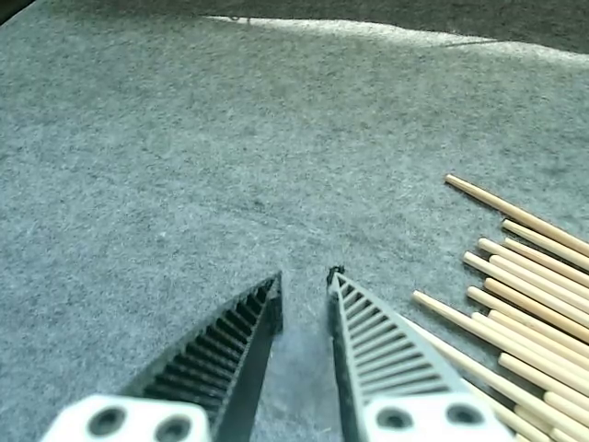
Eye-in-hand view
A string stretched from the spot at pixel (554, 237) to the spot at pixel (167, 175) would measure 229 mm.
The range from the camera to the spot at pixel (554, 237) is 215 mm.
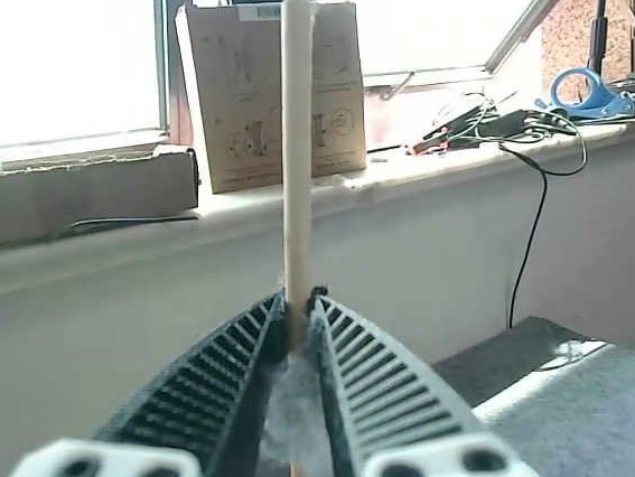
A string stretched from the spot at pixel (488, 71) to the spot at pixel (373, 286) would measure 741 mm.
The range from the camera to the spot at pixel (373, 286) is 579 mm.
